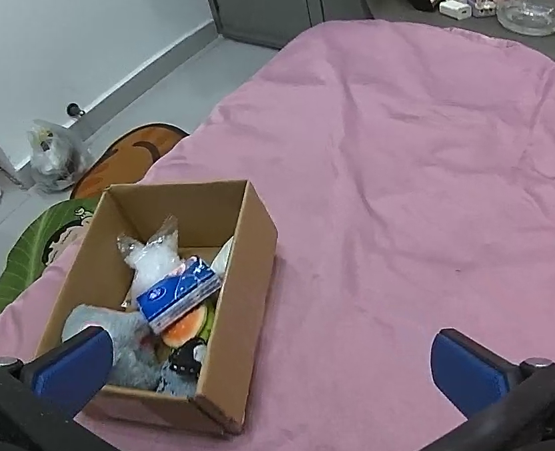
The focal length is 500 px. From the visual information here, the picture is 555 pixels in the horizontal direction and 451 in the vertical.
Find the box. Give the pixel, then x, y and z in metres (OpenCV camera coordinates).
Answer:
[249, 299], at (-0.022, 0.058, 0.393)

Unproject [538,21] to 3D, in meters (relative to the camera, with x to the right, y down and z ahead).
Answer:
(0.424, -0.327, 0.677)

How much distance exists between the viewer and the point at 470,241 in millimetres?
436

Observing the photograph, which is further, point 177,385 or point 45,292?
point 45,292

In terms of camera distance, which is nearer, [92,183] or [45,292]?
[45,292]

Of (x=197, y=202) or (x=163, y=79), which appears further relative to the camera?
(x=163, y=79)

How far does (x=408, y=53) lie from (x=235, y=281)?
0.429 meters

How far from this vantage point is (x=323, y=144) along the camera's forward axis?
0.559 metres

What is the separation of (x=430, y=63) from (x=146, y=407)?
1.739 feet

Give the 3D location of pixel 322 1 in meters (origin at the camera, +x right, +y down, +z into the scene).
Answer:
(0.136, -0.665, 1.374)

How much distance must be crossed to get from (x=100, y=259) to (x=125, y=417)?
0.486ft

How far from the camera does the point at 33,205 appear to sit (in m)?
1.333

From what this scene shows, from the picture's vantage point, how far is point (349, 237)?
466mm

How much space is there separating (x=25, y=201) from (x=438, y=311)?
1.302 metres

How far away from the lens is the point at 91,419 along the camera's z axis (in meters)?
0.408

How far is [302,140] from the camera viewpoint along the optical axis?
1.880ft

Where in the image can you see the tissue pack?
(179, 292)

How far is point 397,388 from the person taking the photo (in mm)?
362

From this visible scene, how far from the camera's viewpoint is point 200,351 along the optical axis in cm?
37.7
